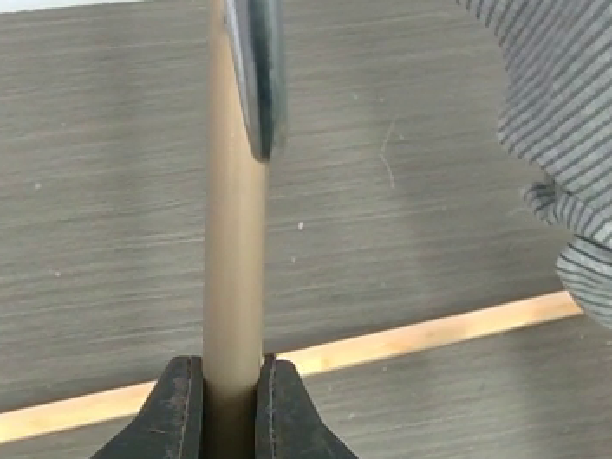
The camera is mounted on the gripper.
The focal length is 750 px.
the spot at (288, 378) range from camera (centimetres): 12.2
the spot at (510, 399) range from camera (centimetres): 55.4
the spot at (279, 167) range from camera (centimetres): 59.1
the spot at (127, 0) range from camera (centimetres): 62.5
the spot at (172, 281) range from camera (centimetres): 54.9
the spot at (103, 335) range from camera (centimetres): 52.8
